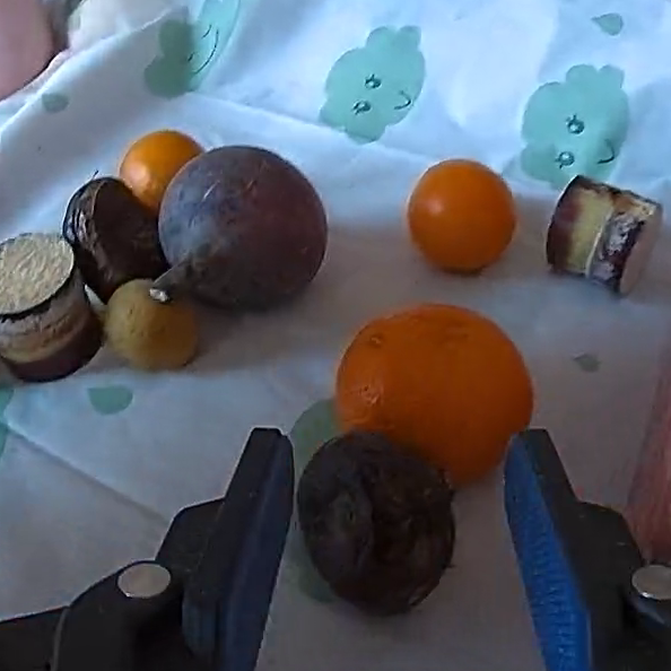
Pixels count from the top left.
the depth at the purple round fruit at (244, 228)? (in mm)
185
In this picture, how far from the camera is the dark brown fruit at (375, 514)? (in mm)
128
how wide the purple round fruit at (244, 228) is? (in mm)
49
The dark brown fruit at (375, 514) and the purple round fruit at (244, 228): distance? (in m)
0.090
